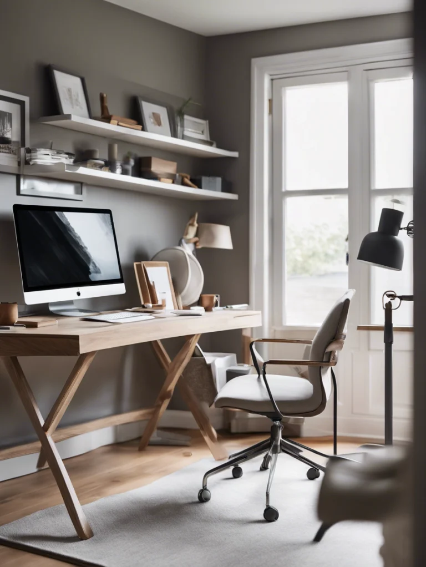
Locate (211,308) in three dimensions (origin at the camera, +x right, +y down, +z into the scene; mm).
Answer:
(-11, 146, 3842)

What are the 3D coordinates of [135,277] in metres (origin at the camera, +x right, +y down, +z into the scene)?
(-0.46, -0.04, 3.97)

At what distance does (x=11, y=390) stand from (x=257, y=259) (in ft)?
6.02

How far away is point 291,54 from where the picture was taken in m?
4.29

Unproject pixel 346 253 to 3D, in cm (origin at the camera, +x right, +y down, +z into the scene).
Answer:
(85, -19, 423)

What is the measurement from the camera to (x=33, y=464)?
11.0 feet

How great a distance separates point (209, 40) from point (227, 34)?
5.4 inches

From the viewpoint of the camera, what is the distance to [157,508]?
110 inches

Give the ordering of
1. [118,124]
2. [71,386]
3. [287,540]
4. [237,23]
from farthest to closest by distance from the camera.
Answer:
[237,23], [118,124], [71,386], [287,540]

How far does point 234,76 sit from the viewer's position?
4.48 m

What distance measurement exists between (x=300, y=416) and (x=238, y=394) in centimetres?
29

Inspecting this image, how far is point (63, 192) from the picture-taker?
350 centimetres

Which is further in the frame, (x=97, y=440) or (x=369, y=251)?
(x=97, y=440)

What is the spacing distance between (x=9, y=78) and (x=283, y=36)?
193cm

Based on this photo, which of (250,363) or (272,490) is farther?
(250,363)

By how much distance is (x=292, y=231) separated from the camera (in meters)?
4.38

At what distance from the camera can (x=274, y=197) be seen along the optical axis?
4.41 m

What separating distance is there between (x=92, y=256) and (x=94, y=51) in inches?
47.6

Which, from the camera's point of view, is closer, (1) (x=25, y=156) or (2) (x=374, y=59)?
(1) (x=25, y=156)

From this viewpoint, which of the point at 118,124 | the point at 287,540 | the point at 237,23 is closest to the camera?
the point at 287,540

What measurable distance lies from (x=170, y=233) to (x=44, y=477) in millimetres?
1740

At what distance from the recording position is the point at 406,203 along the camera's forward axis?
12.7ft

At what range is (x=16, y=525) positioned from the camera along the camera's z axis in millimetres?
2613
